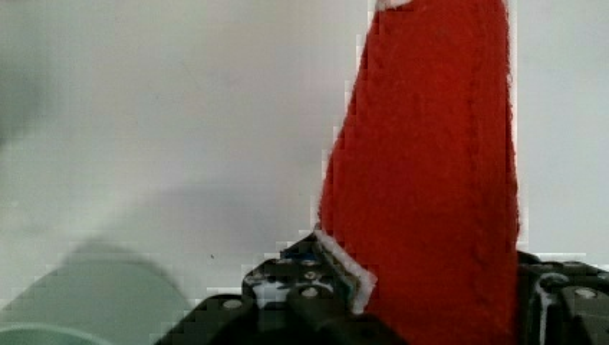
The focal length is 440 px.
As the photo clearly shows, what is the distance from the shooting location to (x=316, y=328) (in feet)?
0.30

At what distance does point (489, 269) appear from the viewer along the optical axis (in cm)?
17.2

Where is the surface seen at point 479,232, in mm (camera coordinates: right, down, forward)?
(66, 25, 175)

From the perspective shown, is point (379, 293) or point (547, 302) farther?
point (379, 293)

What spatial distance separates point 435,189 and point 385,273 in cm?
4.1

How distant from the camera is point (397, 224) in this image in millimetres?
186

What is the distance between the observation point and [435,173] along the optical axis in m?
0.18

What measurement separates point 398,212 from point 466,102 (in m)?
0.05

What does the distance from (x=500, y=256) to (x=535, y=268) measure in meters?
0.05

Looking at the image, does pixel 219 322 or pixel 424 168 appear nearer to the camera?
pixel 219 322

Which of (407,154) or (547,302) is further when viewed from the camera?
(407,154)

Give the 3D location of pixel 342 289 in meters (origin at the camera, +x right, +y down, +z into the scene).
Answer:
(0.011, 0.045, 0.164)

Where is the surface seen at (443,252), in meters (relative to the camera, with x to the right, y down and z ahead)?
(0.053, 0.034, 0.178)

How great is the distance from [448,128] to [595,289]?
8.4 centimetres

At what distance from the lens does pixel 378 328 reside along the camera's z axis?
0.282 ft

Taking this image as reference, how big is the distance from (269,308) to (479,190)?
0.10 metres

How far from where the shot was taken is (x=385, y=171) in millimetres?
191

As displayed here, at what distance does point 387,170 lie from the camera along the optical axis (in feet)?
0.63

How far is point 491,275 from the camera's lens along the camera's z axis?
0.564 ft

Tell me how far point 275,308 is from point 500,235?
0.10 metres

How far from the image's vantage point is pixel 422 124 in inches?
7.37
